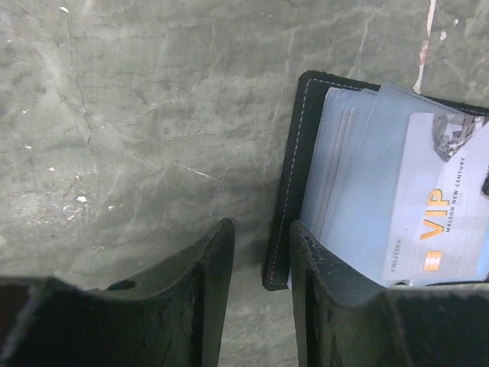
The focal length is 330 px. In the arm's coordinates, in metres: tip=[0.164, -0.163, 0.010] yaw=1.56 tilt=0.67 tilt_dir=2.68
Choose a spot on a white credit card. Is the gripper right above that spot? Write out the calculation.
White credit card: at (454, 148)
Spot straight below the gripper: (256, 218)
Offset right in the image ≈ 0.094 m
Offset up in the image ≈ 0.032 m
Image right, in the arm's axes = (cos(yaw), sin(yaw)) = (cos(1.56), sin(1.56)) = (0.011, 1.000)
Image up, in the arm's axes = (-sin(yaw), cos(yaw)) = (-1.000, 0.011)
Move = offset right * image right + offset up * image up = 0.094 * (0.011, 1.000) + 0.032 * (-1.000, 0.011) = (-0.031, 0.094) m
Goal = tip + move = (0.164, -0.163) + (-0.031, 0.094) = (0.133, -0.069) m
Length of the move = sqrt((-0.031)^2 + 0.094^2) = 0.099 m
Lined up (within 0.02 m)? 0.099 >= 0.02, so no
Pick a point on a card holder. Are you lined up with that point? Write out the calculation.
Card holder: at (316, 82)
Spot straight below the gripper: (256, 218)
Offset right in the image ≈ 0.025 m
Offset up in the image ≈ 0.061 m
Image right, in the arm's axes = (cos(yaw), sin(yaw)) = (cos(1.56), sin(1.56)) = (0.011, 1.000)
Image up, in the arm's axes = (-sin(yaw), cos(yaw)) = (-1.000, 0.011)
Move = offset right * image right + offset up * image up = 0.025 * (0.011, 1.000) + 0.061 * (-1.000, 0.011) = (-0.061, 0.026) m
Goal = tip + move = (0.164, -0.163) + (-0.061, 0.026) = (0.103, -0.137) m
Length of the move = sqrt((-0.061)^2 + 0.026^2) = 0.066 m
Lined up (within 0.02 m)? 0.066 >= 0.02, so no
